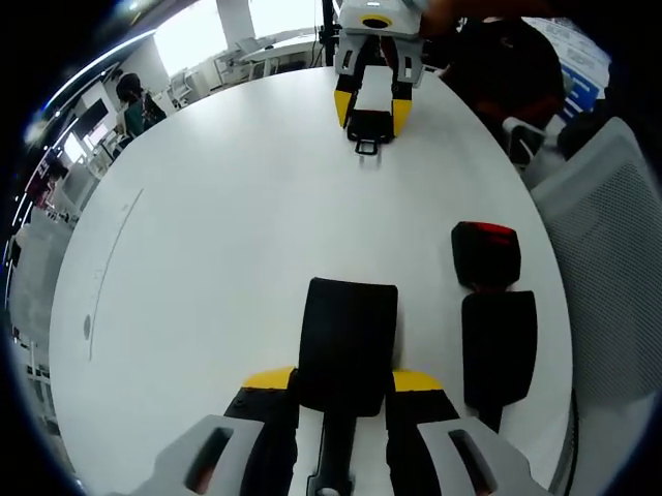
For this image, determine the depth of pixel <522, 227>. 15.9 cm
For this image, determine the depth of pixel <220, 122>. 29.4 cm
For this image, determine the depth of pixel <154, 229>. 19.4 cm
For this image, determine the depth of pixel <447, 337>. 12.9 cm
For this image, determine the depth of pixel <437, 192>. 18.0 cm
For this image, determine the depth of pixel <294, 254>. 16.3 cm
